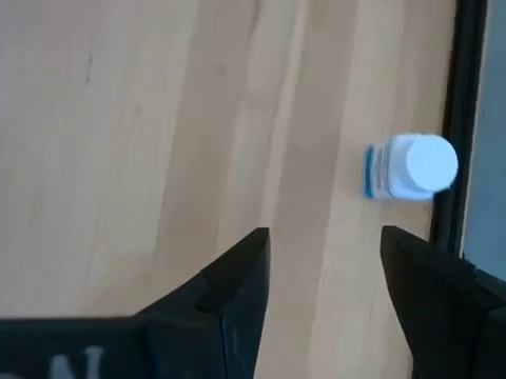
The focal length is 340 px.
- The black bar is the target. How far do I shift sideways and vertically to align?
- right by 0.145m; up by 0.005m
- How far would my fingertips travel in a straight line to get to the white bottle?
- approx. 0.146m
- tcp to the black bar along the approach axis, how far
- approx. 0.227m
